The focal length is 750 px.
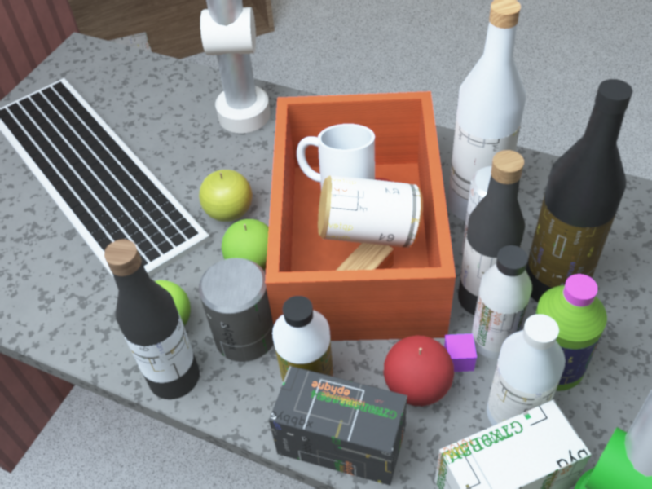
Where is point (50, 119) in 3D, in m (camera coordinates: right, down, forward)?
(-0.419, -0.190, 1.137)

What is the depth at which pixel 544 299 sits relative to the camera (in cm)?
77.2

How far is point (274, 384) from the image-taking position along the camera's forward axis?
850 mm

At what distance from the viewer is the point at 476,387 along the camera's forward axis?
2.735 ft

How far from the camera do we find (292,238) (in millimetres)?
979

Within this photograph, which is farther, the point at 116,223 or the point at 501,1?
the point at 116,223

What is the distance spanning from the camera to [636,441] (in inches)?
24.91

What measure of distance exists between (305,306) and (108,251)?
195 millimetres

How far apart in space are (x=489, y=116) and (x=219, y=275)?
34.9 cm

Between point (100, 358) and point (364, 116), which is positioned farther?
point (364, 116)

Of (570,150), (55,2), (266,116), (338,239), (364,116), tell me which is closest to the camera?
(570,150)

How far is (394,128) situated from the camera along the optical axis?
3.293 ft

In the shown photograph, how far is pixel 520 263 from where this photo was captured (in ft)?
2.444

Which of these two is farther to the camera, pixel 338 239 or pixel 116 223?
pixel 116 223

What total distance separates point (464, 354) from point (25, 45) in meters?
0.869

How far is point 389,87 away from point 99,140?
1.261 meters

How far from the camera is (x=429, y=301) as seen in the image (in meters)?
0.818

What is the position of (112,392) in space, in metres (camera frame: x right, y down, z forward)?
(-0.244, 0.169, 0.856)

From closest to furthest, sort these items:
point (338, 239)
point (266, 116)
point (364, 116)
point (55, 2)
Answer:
point (338, 239), point (364, 116), point (266, 116), point (55, 2)

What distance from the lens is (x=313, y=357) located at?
0.763 metres

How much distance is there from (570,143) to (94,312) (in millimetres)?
1492

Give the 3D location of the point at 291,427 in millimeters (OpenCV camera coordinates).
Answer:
(-34, 179, 730)

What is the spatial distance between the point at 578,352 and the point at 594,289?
7.4 centimetres
